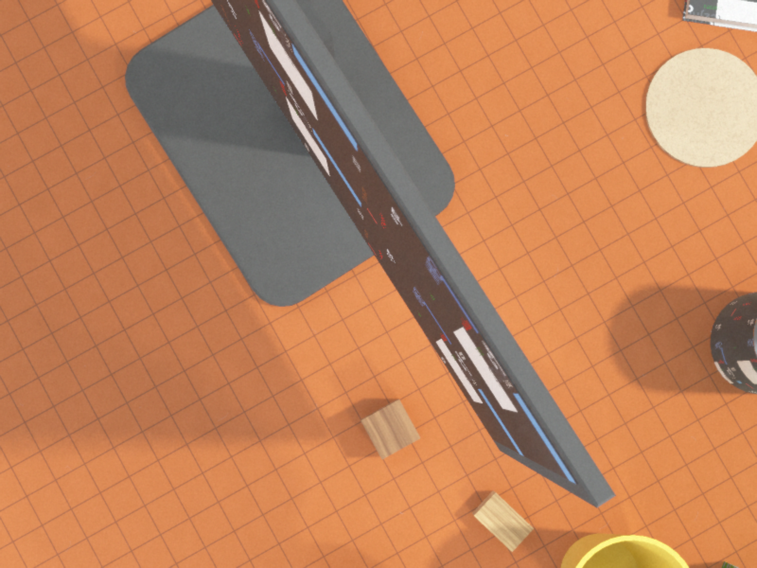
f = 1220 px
Is the monitor at (307, 219) more than 43 cm from where the picture was taken? Return a boolean. true
What's the depth to the cube at (390, 429)? roughly 85.1 cm
Please tell me the depth of the coaster at (703, 108) as seen from the camera. roughly 89.6 cm
Relative to the camera, is the point at (445, 221) nearer than the point at (416, 224)? Return a boolean. false
